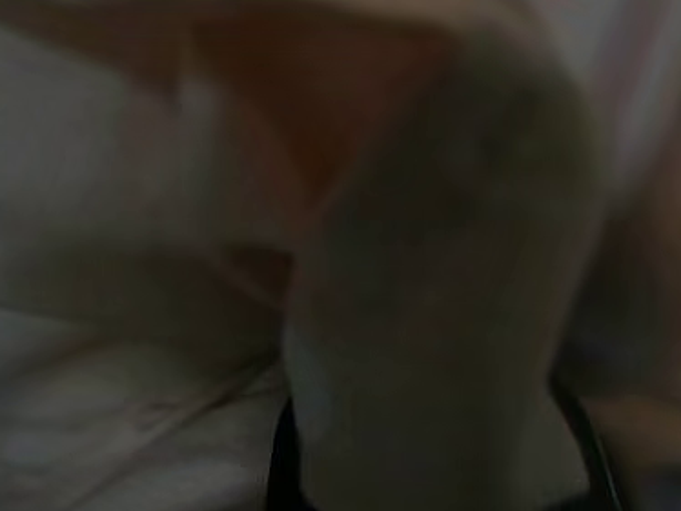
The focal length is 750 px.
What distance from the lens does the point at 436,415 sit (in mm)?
64

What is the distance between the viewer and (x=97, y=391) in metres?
0.10

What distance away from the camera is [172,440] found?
98 millimetres

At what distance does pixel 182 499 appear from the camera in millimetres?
95

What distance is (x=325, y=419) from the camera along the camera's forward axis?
0.07 metres

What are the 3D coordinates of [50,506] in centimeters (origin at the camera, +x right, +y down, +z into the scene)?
(-3.8, 3.3, 10.1)

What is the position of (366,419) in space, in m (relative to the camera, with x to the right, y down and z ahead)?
(0.002, 0.014, 0.064)

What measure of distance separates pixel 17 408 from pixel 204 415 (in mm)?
26

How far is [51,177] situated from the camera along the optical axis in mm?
91

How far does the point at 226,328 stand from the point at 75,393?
0.02 m

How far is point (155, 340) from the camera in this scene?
9.9cm

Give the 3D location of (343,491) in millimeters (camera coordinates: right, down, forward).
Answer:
(0, 19, 63)

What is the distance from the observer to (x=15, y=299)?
0.10m

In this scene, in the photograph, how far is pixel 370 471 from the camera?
0.06 metres
